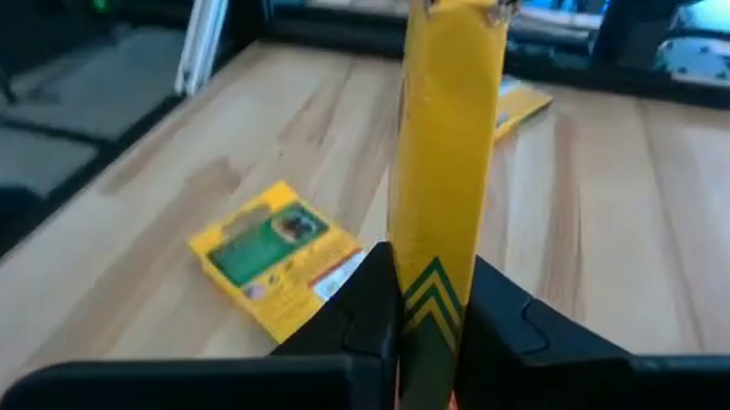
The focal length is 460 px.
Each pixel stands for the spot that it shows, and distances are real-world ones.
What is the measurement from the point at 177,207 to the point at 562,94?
1.052 ft

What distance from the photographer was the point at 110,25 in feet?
1.665

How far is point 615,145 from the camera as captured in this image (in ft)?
1.103

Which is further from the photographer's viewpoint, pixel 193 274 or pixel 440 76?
pixel 193 274

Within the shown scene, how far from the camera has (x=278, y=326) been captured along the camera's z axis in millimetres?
219

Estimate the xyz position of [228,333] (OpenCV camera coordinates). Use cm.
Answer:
(-6.7, 6.3, 22.9)

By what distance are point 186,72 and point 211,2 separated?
2.59 inches

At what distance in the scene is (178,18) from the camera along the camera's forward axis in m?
0.485

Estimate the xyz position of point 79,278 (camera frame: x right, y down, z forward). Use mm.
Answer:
(-155, 40, 255)

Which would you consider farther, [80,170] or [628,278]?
[80,170]

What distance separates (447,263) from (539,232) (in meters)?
0.219

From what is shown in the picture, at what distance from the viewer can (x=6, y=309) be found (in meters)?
0.241

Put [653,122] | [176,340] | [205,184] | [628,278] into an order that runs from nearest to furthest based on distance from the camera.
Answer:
1. [176,340]
2. [628,278]
3. [205,184]
4. [653,122]

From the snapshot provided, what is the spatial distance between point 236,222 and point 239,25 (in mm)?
267

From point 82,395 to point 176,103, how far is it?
1.275 feet

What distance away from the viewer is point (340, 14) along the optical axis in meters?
0.466

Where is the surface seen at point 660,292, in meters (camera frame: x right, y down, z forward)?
(0.160, 0.048, 0.241)

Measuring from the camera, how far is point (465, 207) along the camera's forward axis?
0.073 metres

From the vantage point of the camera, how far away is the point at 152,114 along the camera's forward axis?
14.68 inches

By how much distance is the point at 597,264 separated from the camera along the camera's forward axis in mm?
256

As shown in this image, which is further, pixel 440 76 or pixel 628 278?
pixel 628 278

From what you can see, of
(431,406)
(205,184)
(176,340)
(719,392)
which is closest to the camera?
(719,392)

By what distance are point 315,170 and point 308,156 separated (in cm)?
1.7
